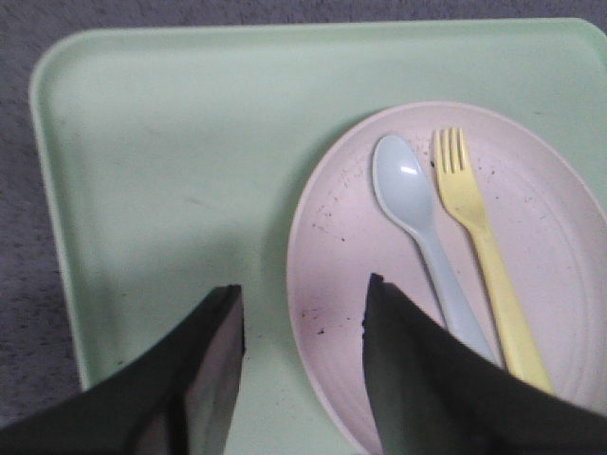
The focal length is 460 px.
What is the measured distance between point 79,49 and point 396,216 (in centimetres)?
17.7

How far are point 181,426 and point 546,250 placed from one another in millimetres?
262

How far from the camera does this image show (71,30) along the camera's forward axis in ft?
0.771

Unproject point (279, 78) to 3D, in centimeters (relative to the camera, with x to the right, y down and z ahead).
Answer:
(-1.4, -7.2, 26.0)

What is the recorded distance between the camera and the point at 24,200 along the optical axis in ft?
0.681

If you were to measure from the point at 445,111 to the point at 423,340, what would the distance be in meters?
0.199

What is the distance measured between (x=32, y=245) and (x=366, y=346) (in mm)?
160

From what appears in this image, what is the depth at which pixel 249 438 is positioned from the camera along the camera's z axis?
20.8cm

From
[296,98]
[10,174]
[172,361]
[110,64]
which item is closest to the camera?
[172,361]

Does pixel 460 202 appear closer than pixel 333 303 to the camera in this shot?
No

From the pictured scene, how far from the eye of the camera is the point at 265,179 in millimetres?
242

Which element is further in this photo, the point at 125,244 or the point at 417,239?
the point at 417,239

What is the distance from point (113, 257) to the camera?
0.211 meters

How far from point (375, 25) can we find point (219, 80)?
0.102m

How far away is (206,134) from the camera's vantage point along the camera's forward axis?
0.785ft

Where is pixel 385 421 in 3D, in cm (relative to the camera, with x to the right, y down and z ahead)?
(1.7, 4.5, 9.9)

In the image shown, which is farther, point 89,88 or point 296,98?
point 296,98

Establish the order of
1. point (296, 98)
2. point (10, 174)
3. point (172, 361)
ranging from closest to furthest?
1. point (172, 361)
2. point (10, 174)
3. point (296, 98)

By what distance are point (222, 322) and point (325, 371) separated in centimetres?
12.6

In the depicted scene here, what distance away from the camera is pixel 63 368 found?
195 millimetres

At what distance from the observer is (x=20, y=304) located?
197mm

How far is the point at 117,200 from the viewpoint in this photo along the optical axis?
21.8 centimetres

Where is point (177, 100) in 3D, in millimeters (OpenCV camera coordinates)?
(-65, -54, 239)
